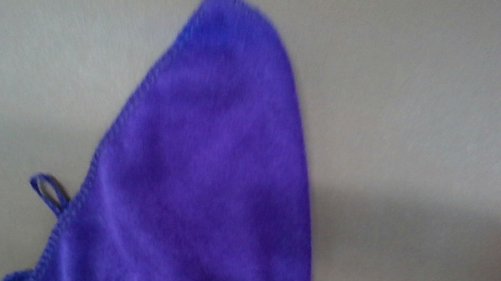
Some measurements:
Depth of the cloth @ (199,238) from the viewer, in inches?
6.4
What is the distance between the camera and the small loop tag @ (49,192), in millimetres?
171
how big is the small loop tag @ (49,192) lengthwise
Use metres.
0.022
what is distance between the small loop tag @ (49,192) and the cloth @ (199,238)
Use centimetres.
8.2
